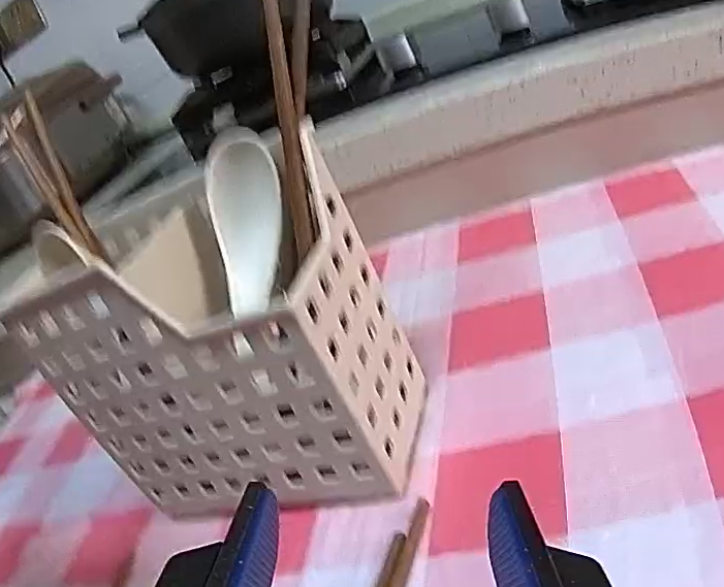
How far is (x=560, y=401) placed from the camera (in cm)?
27.3

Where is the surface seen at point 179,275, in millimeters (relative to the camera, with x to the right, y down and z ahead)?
(-80, -8, 272)

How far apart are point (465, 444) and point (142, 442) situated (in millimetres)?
152

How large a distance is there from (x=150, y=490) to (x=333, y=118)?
349 mm

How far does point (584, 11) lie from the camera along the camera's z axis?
52.4 cm

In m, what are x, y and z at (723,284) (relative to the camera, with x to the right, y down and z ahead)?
(0.183, -0.008, 0.289)

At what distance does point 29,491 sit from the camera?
0.421 meters

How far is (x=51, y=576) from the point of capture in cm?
32.0

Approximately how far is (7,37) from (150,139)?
41.3cm

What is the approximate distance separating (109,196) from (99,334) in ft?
1.979

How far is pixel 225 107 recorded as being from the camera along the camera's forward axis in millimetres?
698

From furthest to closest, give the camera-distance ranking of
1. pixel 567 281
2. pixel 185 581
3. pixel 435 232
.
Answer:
1. pixel 435 232
2. pixel 567 281
3. pixel 185 581

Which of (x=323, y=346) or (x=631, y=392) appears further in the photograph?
(x=631, y=392)

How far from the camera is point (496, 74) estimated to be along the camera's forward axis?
0.441 metres

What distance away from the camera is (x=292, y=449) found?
25.9cm

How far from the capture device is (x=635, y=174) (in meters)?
0.427

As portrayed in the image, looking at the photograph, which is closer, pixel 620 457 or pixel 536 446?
pixel 620 457
